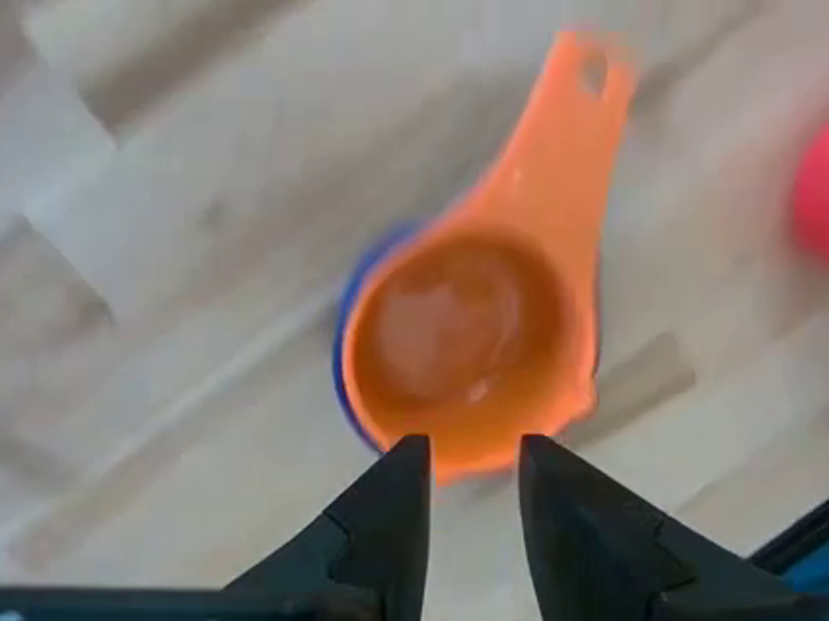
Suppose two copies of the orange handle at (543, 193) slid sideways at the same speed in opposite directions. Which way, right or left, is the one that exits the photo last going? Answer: left
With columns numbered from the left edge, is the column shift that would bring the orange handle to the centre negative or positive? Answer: negative
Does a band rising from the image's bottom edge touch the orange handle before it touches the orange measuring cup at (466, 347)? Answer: no
